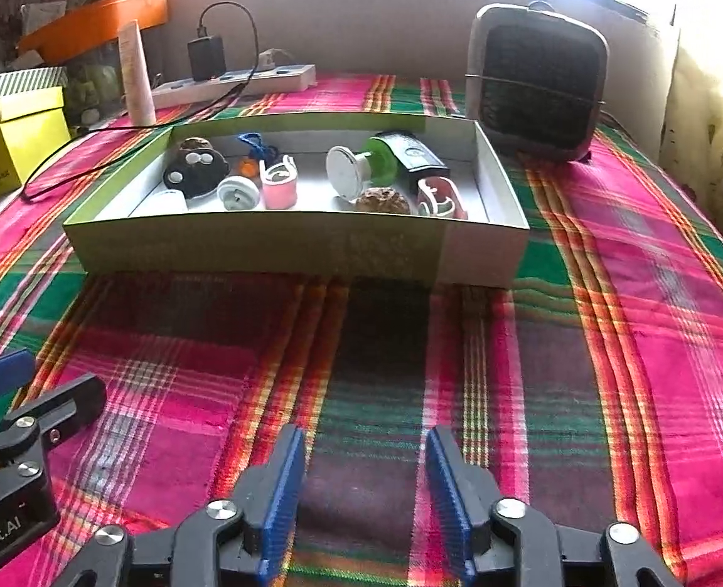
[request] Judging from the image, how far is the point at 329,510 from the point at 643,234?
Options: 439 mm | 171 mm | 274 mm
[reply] 274 mm
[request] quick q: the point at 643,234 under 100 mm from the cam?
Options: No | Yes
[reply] No
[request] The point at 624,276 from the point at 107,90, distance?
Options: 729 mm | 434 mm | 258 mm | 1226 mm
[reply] 729 mm
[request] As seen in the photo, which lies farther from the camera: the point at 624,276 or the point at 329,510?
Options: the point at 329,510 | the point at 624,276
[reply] the point at 624,276
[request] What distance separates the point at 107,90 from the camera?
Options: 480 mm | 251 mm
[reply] 480 mm
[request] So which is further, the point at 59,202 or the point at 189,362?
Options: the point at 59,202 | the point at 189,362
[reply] the point at 59,202
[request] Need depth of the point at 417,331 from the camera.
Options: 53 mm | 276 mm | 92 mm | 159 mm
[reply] 159 mm
